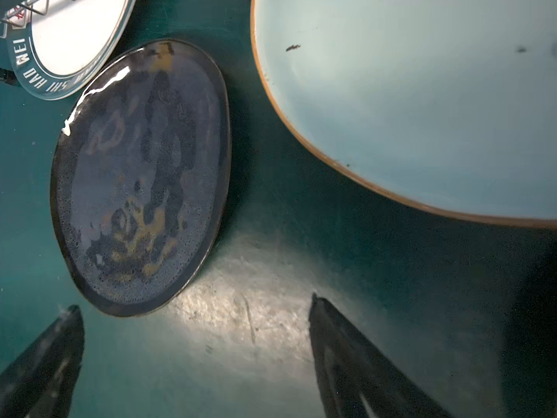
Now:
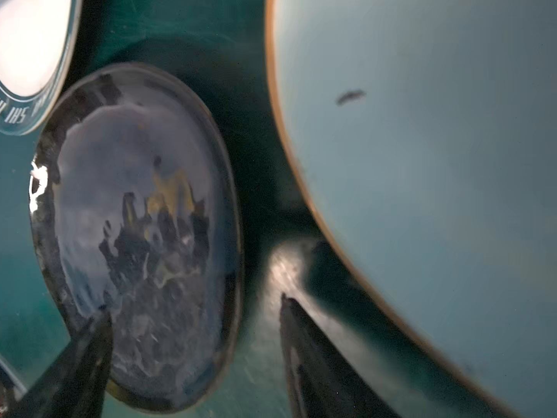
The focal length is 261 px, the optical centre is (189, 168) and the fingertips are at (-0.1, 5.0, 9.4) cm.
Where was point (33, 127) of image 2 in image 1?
[74, 91]
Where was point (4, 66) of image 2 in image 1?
[47, 56]
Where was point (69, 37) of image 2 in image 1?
[121, 24]
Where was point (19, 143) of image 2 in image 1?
[40, 124]
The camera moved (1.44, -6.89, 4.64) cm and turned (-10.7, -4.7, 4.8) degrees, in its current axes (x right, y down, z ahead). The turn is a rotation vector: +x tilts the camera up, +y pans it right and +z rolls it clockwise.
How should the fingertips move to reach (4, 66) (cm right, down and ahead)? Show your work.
Match in image 1: (47, 56)
Lens distortion: small
Corrected for the turn = (47, 56) rotated by (10.7, 4.7, -4.8) degrees = (50, 12)
Parallax in y = 12 - 66 = -54 px
Pixels from centre = 12 - 168 = -156 px
Depth = (focal length × move down - pixels from centre × move ahead) / parallax = (261 × (-6.89) - (-156) × 4.64) / (-54) = (-1798.29 - (-723.84)) / (-54) = -1074.45 / (-54) = 19.9 cm
Right of the camera ≈ -14.1 cm
Down from the camera ≈ -7.3 cm
From the fingertips = (right, down, depth) - fingertips = (-14.1, -7.3, 19.9) - (-0.1, 5.0, 9.4) = (-14.0, -12.3, 10.5) cm
Between the fingers? no
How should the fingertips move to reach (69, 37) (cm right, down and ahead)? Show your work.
Match in image 1: (121, 24)
Lens distortion: small, but non-square pixels can throw off triangulation
Estimated depth ≈ 13.6 cm
Right of the camera ≈ -6.2 cm
Down from the camera ≈ -6.4 cm
From the fingertips = (right, down, depth) - fingertips = (-6.2, -6.4, 13.6) - (-0.1, 5.0, 9.4) = (-6.1, -11.4, 4.2) cm
Between the fingers? no
